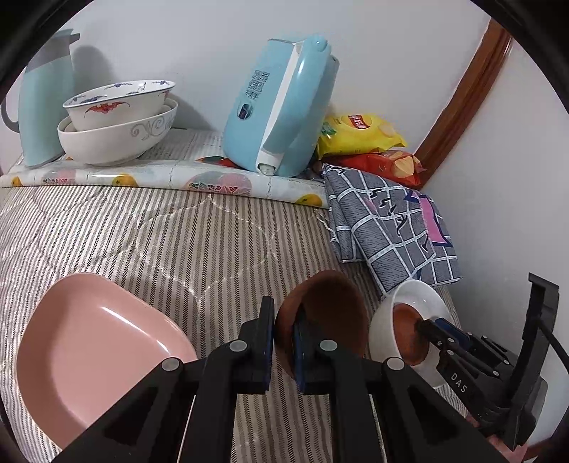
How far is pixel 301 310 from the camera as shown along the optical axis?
0.344 feet

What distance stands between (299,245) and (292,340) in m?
0.17

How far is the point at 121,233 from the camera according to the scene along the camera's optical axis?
187 mm

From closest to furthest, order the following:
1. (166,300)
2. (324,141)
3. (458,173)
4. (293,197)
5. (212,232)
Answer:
(166,300) < (212,232) < (293,197) < (324,141) < (458,173)

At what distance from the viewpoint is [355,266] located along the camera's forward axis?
0.895ft

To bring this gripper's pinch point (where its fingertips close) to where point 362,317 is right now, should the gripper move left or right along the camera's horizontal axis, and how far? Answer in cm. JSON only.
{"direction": "right", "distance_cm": 5.4}

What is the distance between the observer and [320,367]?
0.07 metres

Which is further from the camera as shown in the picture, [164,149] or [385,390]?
[164,149]

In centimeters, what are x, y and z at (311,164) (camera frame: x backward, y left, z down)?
(-35.3, -5.2, -14.2)

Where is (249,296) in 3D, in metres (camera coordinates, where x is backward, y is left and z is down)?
(-0.200, 0.030, 0.046)

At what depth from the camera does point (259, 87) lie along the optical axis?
0.22 metres

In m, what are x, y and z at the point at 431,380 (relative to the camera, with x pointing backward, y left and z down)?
(-0.150, -0.152, 0.134)

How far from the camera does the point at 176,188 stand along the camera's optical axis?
0.783 ft

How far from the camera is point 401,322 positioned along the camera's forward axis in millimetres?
199

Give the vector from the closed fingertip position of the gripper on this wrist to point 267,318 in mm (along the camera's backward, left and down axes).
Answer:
(33, 6, -2)

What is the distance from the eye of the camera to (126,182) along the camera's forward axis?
0.21 metres

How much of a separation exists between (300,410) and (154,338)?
0.13 meters

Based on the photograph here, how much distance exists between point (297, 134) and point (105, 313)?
0.815 feet

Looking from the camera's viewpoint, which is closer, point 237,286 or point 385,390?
point 385,390

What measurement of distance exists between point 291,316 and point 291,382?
0.344 ft

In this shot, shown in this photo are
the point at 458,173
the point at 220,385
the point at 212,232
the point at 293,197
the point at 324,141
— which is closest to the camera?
the point at 220,385

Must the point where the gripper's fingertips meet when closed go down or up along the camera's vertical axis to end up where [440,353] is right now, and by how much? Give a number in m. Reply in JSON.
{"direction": "down", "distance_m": 0.059}

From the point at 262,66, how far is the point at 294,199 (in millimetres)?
189

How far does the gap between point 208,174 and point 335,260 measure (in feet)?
0.61

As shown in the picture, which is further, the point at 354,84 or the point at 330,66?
the point at 354,84

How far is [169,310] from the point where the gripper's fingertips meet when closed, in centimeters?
10.4

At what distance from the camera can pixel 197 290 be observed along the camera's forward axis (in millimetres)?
186
